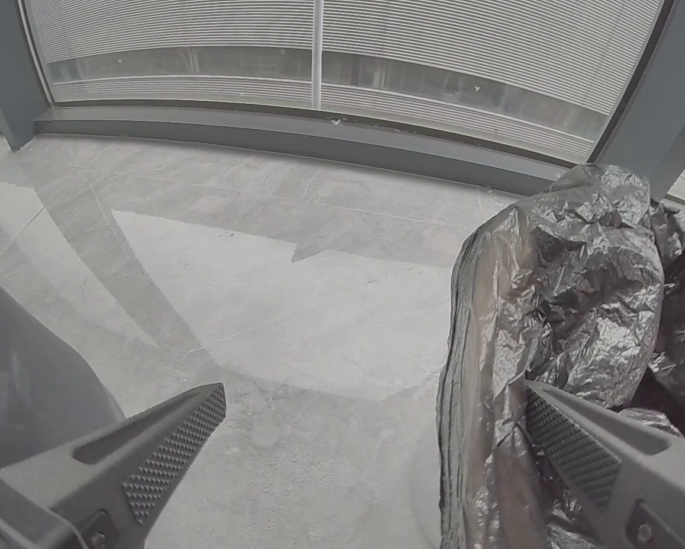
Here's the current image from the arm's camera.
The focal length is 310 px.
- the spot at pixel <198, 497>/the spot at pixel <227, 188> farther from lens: the spot at pixel <227, 188>
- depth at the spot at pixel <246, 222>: 434 millimeters
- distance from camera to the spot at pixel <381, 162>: 514 millimeters
